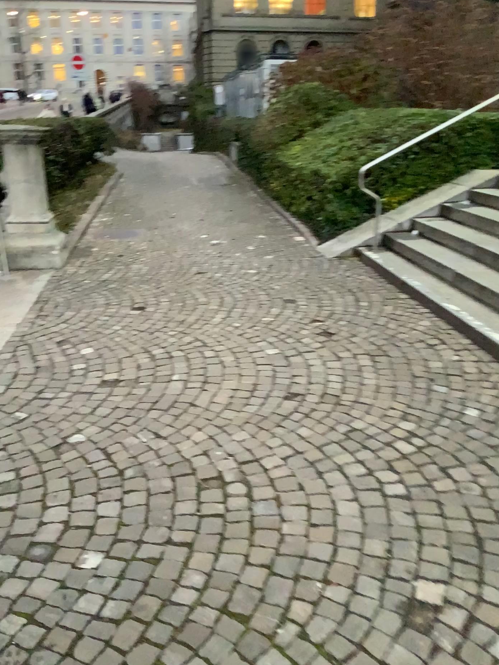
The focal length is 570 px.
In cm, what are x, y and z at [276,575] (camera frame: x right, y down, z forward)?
(10, 86, 204)

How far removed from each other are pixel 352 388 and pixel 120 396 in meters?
1.40

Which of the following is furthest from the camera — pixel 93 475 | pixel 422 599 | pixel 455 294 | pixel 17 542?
pixel 455 294

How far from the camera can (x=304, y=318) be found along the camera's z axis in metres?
4.61

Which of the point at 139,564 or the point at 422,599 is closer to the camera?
the point at 422,599

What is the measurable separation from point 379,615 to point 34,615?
1.14 m

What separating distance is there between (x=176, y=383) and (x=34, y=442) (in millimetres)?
937

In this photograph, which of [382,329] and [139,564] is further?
[382,329]

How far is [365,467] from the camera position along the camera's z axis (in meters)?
2.68

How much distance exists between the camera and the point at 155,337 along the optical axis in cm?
430

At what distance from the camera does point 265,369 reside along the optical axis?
12.2ft

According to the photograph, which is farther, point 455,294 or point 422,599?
point 455,294

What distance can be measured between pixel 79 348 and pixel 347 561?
2672 mm

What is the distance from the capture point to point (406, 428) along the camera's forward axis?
3.01 m

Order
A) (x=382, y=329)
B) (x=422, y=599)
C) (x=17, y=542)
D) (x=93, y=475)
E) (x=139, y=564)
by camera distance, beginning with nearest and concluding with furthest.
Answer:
(x=422, y=599), (x=139, y=564), (x=17, y=542), (x=93, y=475), (x=382, y=329)

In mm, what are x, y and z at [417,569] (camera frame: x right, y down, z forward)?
(602, 852, 2061)

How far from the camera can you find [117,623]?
73.2 inches

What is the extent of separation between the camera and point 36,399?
3.38m

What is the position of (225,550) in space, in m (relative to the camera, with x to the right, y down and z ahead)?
(-0.09, 0.82, 2.16)

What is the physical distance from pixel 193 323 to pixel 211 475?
208 cm

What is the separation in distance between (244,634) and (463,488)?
1.22 m

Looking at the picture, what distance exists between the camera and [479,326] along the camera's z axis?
4135 mm

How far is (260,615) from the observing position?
1873 mm
